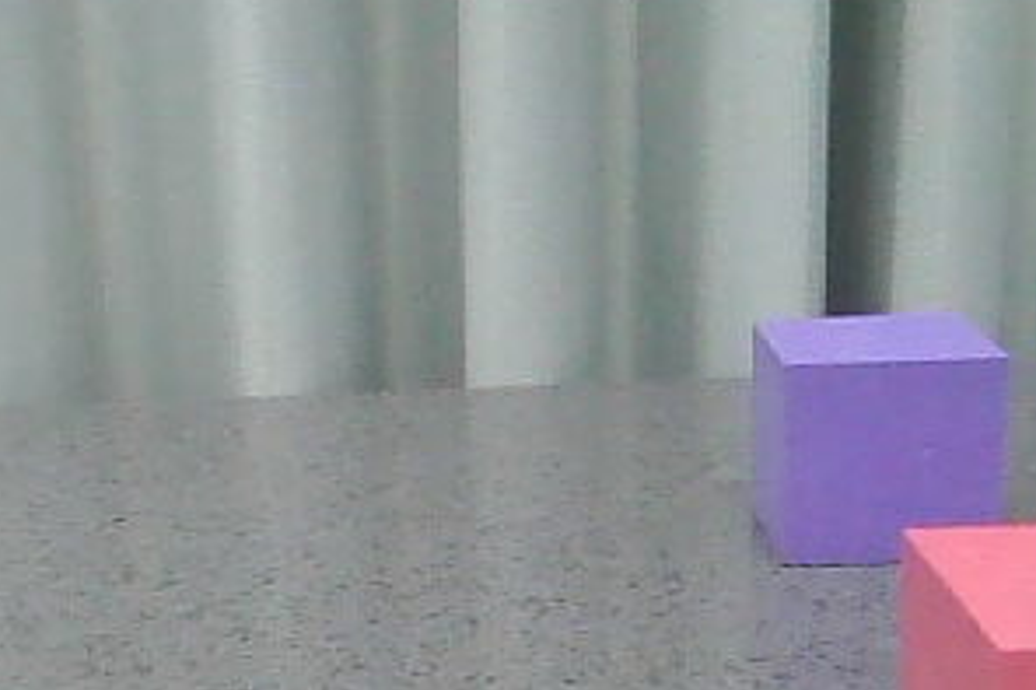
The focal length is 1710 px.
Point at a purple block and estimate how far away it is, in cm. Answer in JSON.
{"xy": [880, 411], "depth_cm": 47.6}
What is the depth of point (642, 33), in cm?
69.9
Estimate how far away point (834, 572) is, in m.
0.485
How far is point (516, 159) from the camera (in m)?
0.687
